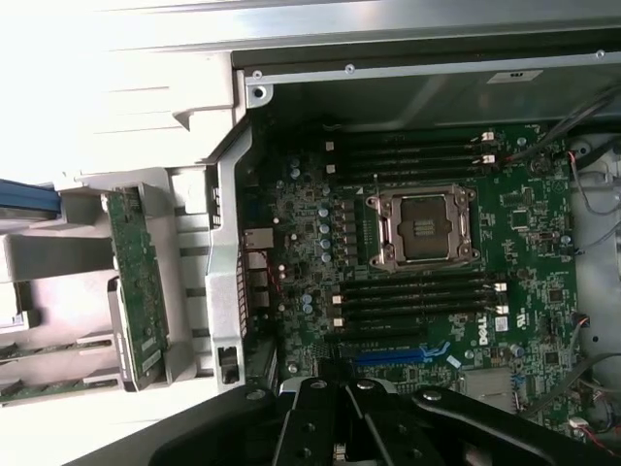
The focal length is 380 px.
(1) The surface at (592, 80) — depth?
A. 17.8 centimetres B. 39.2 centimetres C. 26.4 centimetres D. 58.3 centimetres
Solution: C. 26.4 centimetres
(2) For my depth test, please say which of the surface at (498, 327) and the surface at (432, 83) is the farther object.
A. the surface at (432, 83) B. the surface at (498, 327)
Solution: B. the surface at (498, 327)
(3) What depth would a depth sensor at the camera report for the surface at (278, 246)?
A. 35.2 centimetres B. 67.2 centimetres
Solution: A. 35.2 centimetres
